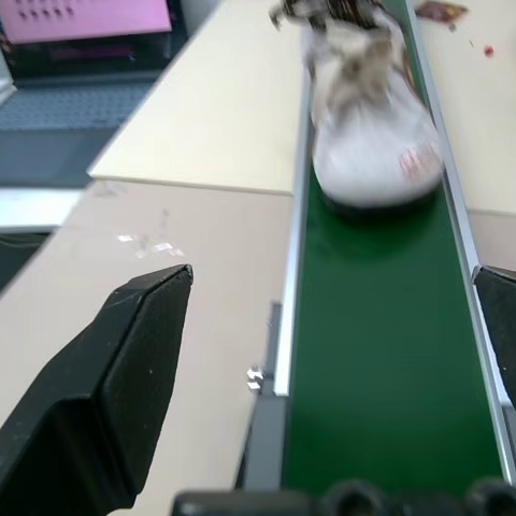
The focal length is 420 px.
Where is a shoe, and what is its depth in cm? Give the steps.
Location: (377, 158)
Endpoints: (311, 113), (413, 87)
Size in pixels = sqrt((413 - 311)**2 + (113 - 87)**2) = 105 px
True size ~ 5.4 cm
Depth = focal length * true size / size in pixels = 420 * 5.4 / 105 = 21.6 cm
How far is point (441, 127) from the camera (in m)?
0.256
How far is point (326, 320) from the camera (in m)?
0.183
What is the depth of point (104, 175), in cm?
36.7
